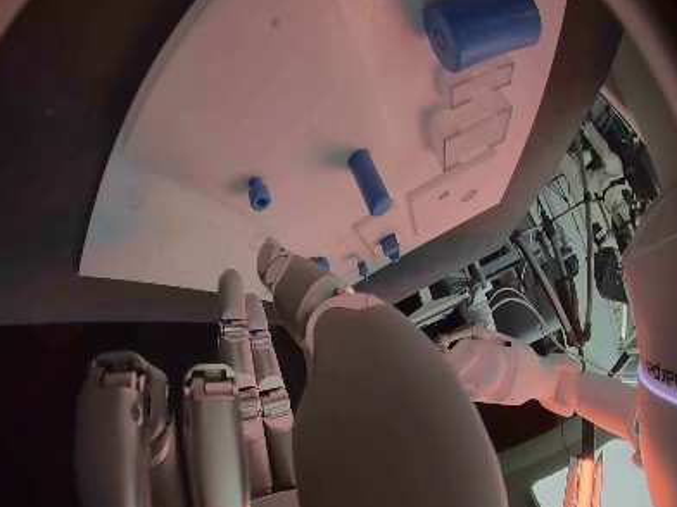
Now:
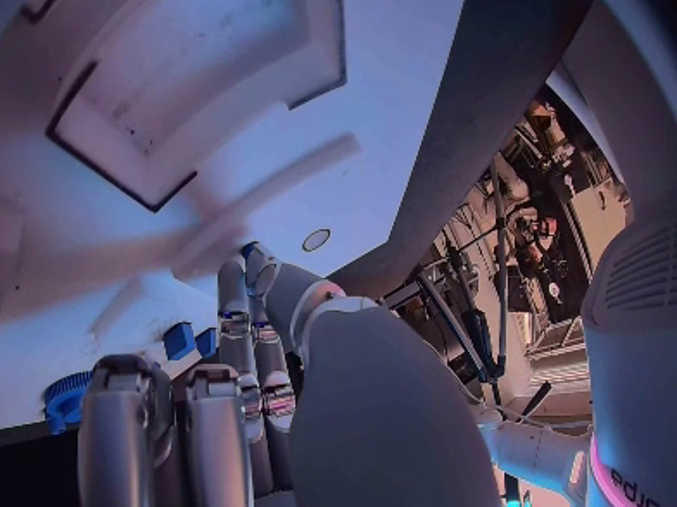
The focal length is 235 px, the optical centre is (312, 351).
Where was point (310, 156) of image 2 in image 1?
[478, 158]
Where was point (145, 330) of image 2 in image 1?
[378, 233]
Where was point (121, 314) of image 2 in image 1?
[377, 218]
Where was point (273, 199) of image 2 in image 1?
[462, 175]
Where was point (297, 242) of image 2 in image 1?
[461, 197]
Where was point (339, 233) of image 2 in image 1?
[478, 195]
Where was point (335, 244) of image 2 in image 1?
[474, 201]
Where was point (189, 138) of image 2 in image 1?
[461, 153]
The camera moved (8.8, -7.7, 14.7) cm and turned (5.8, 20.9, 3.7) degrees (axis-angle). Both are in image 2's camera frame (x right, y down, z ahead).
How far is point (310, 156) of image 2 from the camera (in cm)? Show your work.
Same point in image 1: (478, 158)
Lens distortion: too large to triangulate
Depth by eye ≈ 9.4 cm
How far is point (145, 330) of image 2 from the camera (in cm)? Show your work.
Same point in image 1: (378, 233)
Lens distortion: too large to triangulate
Depth by eye ≈ 14.0 cm
